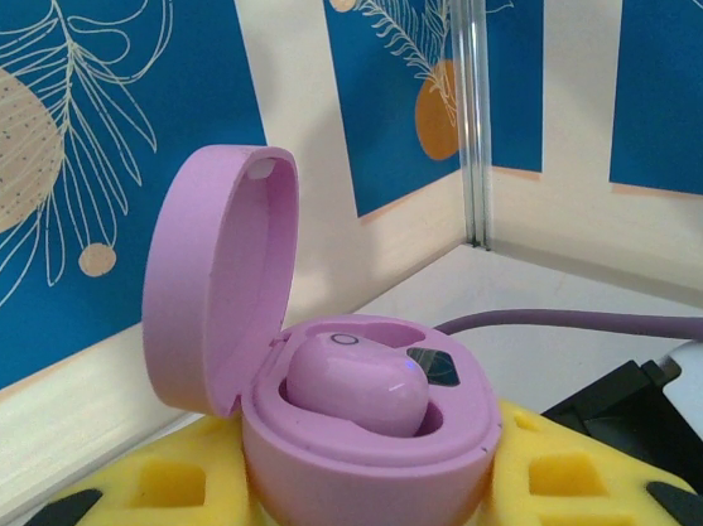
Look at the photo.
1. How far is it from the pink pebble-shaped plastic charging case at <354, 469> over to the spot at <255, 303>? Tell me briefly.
About 1.8 in.
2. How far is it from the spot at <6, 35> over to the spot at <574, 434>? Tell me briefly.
About 21.0 in.
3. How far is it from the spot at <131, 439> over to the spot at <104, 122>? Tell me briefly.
About 14.4 in.
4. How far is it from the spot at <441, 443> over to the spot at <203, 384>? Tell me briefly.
About 1.2 in.
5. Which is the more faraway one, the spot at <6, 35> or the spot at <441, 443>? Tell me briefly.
I think the spot at <6, 35>.
